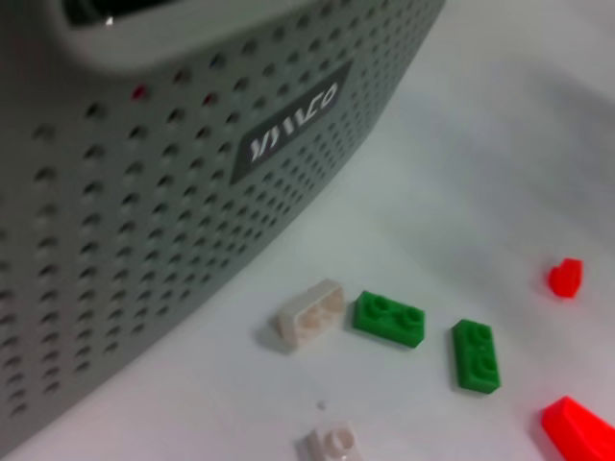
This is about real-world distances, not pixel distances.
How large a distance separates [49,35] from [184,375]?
0.571ft

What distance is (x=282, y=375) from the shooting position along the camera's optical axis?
24.0 cm

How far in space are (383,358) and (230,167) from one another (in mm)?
136

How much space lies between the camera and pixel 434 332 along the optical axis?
27.9cm

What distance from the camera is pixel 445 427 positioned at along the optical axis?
249mm

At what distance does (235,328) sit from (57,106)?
6.50 inches

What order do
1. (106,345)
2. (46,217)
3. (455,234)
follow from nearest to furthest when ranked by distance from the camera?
(46,217) → (106,345) → (455,234)

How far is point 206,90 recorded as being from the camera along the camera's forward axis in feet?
0.411

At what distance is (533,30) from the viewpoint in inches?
20.50

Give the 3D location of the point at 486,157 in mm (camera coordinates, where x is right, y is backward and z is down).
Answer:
(120, -380, -50)

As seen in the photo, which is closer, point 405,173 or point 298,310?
point 298,310

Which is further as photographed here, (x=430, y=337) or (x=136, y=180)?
(x=430, y=337)

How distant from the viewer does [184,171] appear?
0.141 metres

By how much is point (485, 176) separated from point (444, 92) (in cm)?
7.9

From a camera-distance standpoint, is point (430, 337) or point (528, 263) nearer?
point (430, 337)

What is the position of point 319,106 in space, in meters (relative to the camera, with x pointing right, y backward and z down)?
(0.006, -0.190, -0.042)

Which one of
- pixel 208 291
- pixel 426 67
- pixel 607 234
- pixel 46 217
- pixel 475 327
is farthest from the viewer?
pixel 426 67

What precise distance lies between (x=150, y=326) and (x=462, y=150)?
25.3 centimetres

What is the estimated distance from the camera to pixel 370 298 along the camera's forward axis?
10.52 inches

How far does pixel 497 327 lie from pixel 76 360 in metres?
0.205

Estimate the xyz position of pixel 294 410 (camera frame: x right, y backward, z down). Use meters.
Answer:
(-0.003, -0.233, 0.070)

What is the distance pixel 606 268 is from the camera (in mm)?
349

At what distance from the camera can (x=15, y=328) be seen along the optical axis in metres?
0.130
